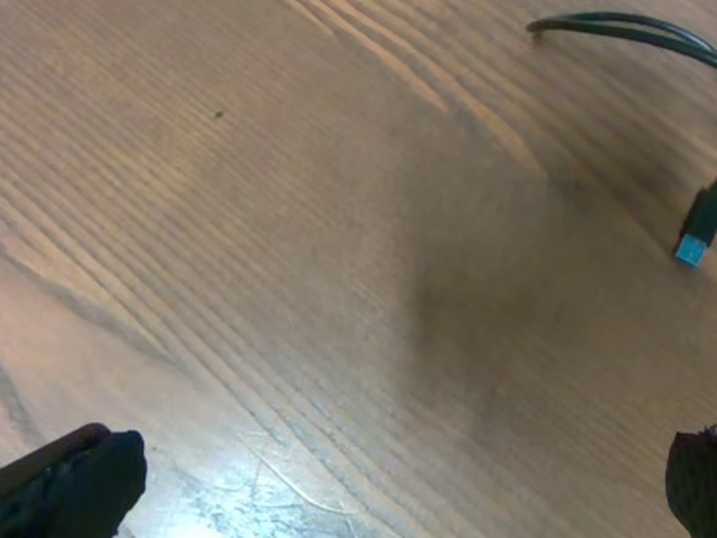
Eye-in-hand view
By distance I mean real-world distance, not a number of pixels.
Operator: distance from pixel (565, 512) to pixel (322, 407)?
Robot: 120 millimeters.
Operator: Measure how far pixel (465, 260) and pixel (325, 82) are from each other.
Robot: 121 millimeters.
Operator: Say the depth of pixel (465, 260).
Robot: 283 millimeters.
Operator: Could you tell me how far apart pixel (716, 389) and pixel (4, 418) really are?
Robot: 334 millimeters.
